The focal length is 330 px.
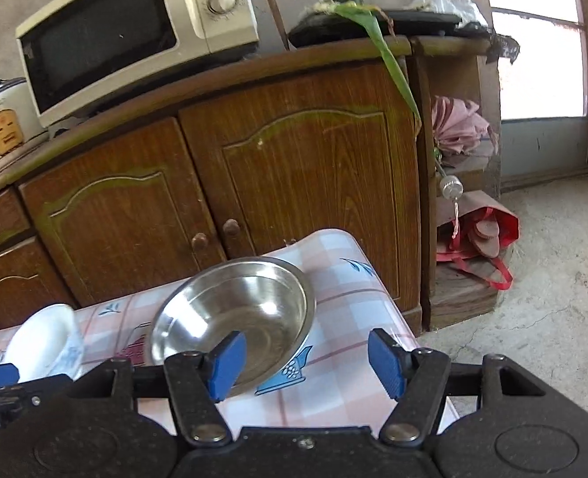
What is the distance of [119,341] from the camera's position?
0.362 meters

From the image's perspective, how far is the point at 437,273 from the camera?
823mm

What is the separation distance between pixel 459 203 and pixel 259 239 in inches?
23.13

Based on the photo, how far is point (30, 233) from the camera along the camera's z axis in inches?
21.25

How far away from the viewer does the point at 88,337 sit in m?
0.376

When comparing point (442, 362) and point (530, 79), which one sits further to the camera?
point (530, 79)

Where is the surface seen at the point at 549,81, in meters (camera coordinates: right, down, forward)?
(1.194, -0.775, 1.073)

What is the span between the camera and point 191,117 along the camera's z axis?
46.7 cm

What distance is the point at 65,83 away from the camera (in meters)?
0.464

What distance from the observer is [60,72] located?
450mm

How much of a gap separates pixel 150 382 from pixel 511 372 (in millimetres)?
104

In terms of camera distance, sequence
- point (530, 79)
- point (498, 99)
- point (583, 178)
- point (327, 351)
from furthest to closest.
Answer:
point (583, 178)
point (530, 79)
point (498, 99)
point (327, 351)

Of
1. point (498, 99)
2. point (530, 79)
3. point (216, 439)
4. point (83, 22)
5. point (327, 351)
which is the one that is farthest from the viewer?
point (530, 79)

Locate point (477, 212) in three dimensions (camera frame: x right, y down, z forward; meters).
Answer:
(0.500, -0.078, 0.801)

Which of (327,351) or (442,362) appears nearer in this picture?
(442,362)

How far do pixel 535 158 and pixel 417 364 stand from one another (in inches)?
65.19

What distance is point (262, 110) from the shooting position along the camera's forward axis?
1.558 ft

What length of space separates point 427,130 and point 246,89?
31.9 centimetres

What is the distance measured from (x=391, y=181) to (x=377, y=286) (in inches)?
10.64

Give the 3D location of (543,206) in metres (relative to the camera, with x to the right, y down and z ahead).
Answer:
(1.071, -0.157, 1.116)

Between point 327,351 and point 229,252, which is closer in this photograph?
point 327,351

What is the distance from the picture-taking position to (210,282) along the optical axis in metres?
0.340

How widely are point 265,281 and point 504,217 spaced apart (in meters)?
0.780
